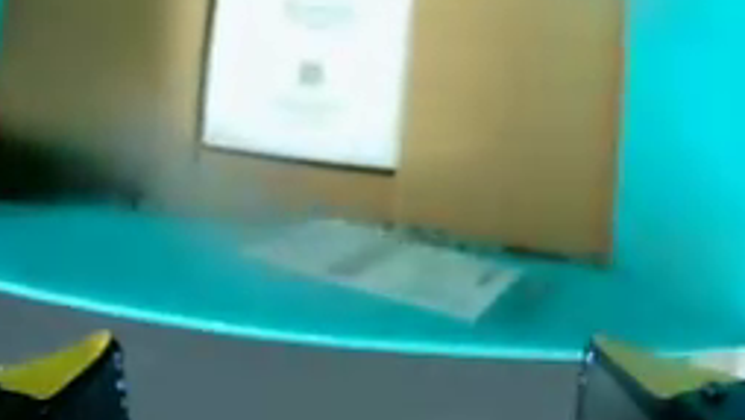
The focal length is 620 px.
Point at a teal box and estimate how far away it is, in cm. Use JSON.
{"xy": [737, 80], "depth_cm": 23.5}
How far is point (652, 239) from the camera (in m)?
0.296
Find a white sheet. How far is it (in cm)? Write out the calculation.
Location: (318, 16)
Edge pixels: (212, 12), (408, 30)
Span in the image = sqrt((408 - 212)**2 + (30 - 12)**2) = 197 px
Real span ~ 11.1 cm
Depth = focal length * real span / span in the image = 620 * 11.1 / 197 = 34.9 cm
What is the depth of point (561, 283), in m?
0.281
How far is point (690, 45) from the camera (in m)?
0.275
